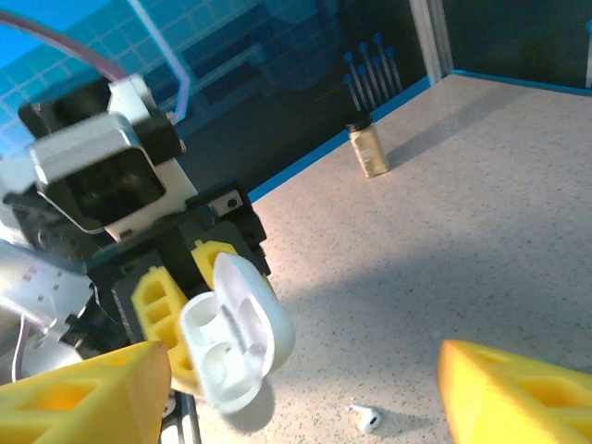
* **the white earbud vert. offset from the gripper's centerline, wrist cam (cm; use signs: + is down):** +23
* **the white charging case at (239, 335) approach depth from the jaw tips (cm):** 4
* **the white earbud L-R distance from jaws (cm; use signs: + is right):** +7
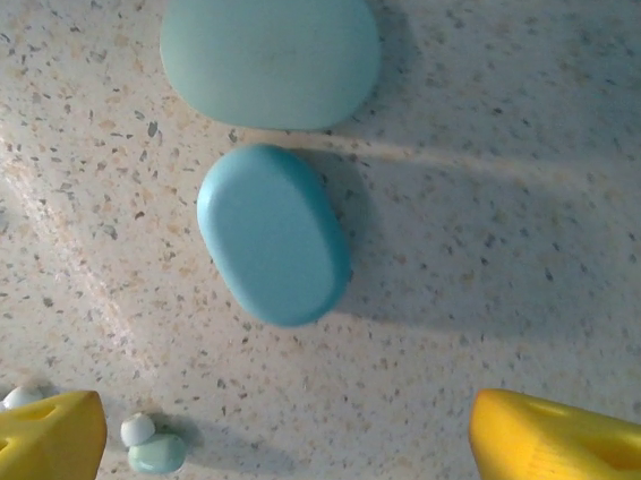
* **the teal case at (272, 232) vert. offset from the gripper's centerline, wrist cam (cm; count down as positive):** -2
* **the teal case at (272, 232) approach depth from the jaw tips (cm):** 5
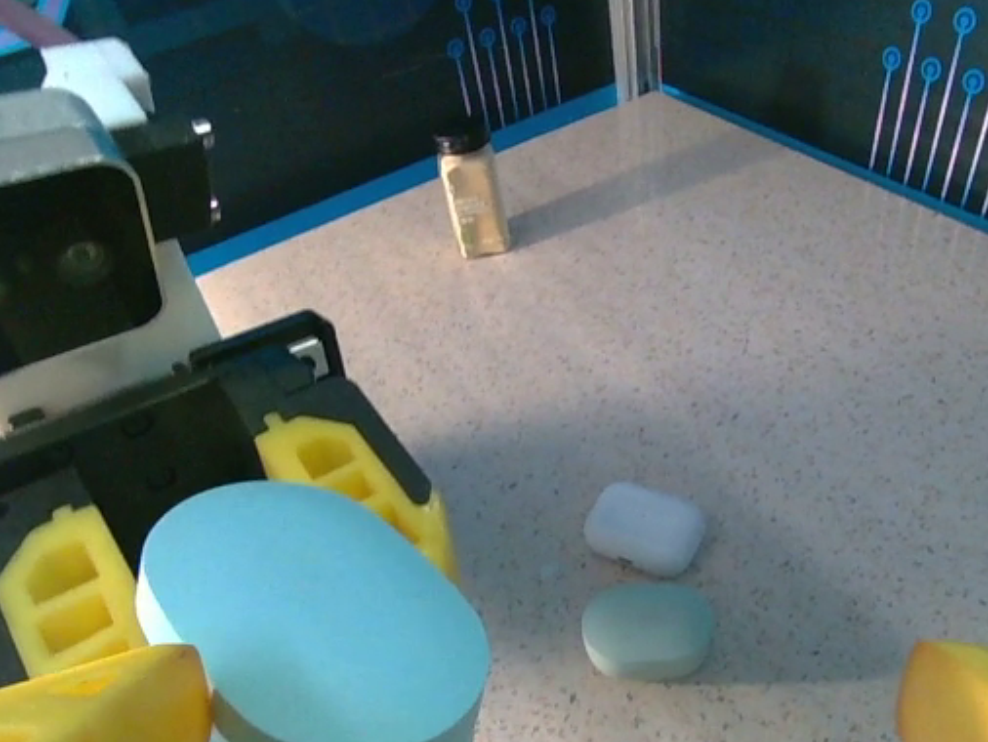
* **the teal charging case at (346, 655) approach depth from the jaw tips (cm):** 1
